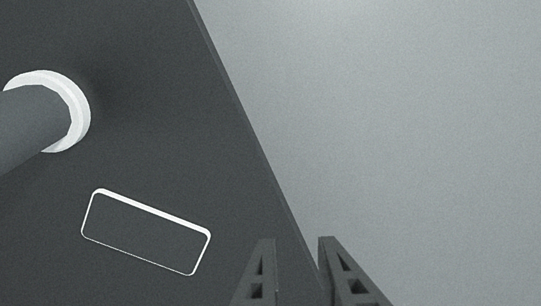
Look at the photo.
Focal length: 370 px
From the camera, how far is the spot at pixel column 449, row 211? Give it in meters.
Around 1.317 meters.

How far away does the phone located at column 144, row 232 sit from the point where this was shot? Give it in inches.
Around 18.4 inches.

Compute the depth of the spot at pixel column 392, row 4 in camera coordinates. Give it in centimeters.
Around 108.7 centimeters.

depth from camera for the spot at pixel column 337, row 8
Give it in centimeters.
Around 109.3 centimeters.

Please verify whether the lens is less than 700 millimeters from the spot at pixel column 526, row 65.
No.

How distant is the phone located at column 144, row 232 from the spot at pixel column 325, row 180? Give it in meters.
Around 0.888 meters.

